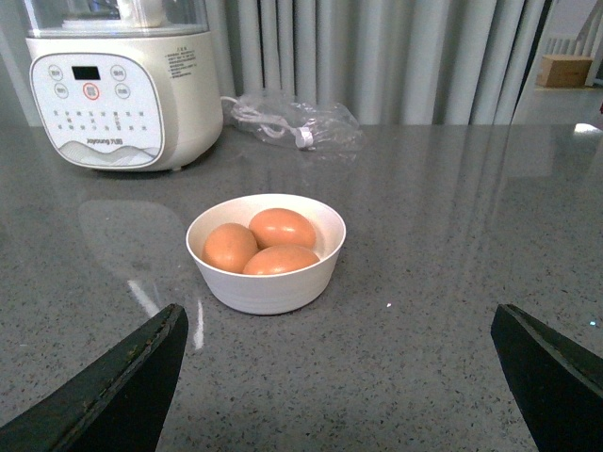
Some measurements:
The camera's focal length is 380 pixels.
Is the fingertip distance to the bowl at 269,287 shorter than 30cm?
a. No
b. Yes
b.
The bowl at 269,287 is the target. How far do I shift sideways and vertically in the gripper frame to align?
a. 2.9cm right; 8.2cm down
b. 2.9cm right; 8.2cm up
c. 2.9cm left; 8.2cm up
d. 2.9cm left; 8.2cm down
d.
